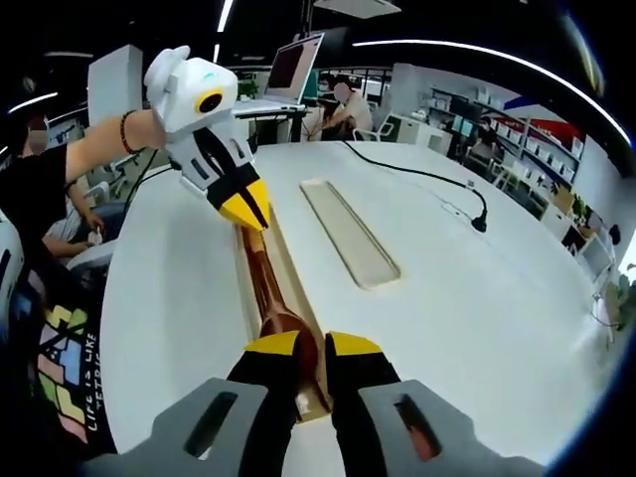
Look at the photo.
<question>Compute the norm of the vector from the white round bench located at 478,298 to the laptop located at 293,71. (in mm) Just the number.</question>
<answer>718</answer>
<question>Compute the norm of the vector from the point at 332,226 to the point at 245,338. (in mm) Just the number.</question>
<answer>180</answer>
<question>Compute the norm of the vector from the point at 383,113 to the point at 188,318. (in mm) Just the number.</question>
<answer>2444</answer>
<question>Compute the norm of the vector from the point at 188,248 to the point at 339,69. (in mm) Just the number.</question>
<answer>7008</answer>
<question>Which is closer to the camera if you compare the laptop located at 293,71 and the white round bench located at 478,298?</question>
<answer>white round bench</answer>
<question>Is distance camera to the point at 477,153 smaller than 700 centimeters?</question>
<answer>Yep.</answer>
